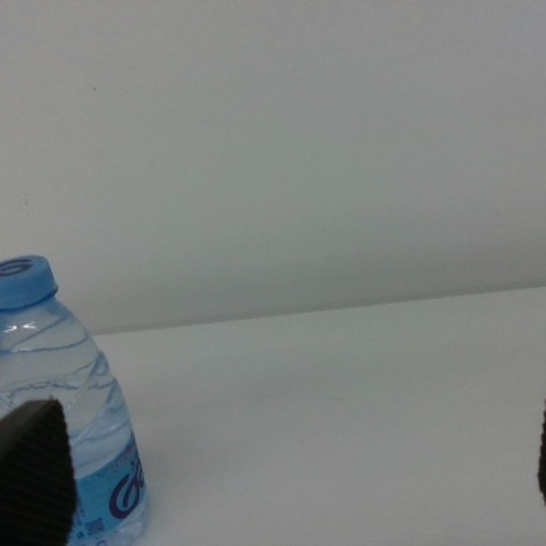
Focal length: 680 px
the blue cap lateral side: left
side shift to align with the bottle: left by 0.12 m
